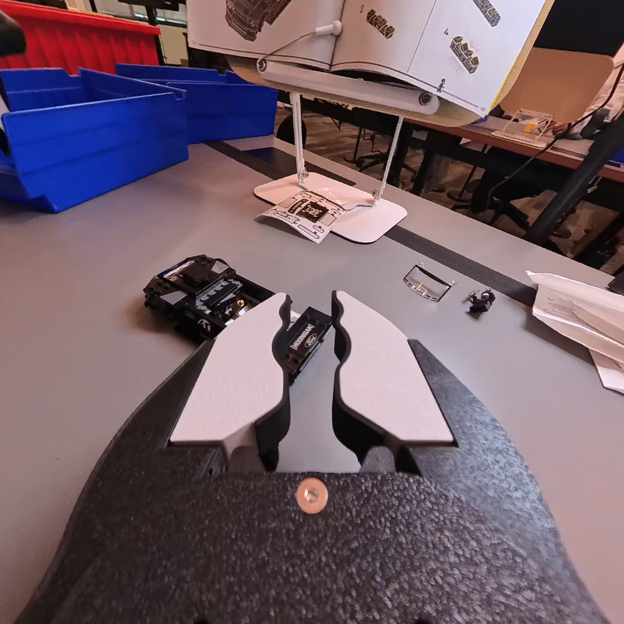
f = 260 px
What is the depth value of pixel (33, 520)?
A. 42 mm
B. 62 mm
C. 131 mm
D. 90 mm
C.
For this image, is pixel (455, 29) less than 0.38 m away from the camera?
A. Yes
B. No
A.
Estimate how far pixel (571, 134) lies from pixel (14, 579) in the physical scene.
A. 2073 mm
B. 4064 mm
A.
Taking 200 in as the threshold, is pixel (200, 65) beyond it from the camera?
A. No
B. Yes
A.
